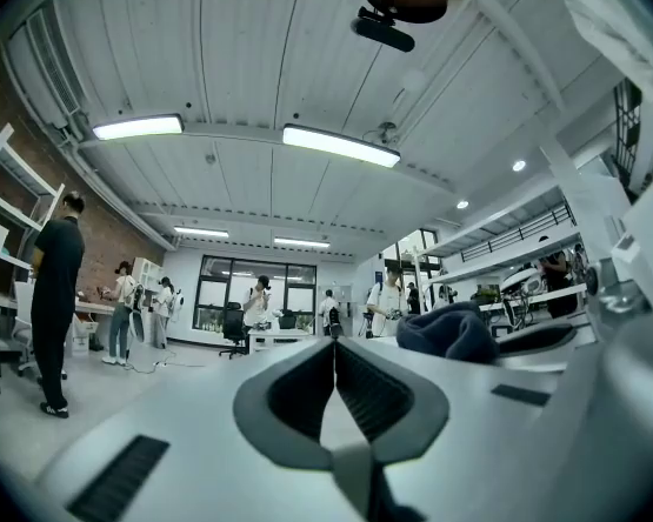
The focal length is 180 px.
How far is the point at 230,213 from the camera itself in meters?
3.249

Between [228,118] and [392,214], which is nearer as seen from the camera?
[228,118]

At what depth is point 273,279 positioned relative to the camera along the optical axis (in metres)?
4.811

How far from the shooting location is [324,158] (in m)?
1.991

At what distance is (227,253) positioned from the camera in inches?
183.76

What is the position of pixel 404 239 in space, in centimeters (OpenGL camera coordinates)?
(186.1, 51.0, -400.8)

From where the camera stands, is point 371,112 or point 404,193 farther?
point 404,193

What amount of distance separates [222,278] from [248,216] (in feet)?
7.207

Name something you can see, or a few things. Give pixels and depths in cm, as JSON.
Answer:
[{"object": "cloth", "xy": [450, 329], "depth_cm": 12.3}]

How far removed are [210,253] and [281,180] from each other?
138.33 inches

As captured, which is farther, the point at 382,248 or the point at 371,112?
the point at 382,248

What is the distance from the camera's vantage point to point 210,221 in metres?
3.548

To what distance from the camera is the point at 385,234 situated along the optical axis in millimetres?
3865

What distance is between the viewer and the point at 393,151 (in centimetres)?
148.7

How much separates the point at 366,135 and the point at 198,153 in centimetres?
218.1

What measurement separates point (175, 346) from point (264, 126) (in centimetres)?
481.9

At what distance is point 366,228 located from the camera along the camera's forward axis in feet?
12.050

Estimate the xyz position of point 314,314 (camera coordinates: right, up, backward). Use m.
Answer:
(-0.330, -1.499, -4.862)
